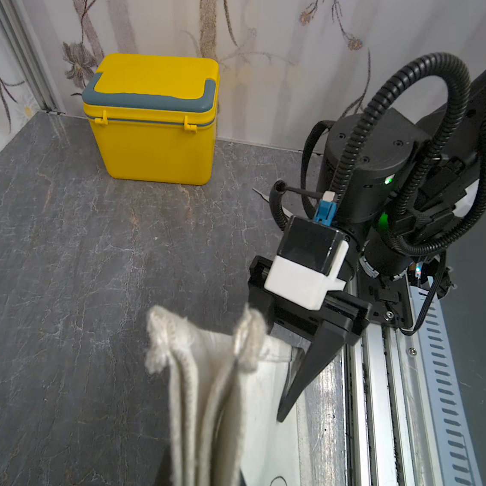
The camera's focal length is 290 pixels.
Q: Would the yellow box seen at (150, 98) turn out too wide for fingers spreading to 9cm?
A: Yes.
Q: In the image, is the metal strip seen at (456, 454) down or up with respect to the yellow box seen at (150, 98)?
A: Down.
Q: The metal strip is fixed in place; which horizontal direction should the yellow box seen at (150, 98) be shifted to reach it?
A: Right.
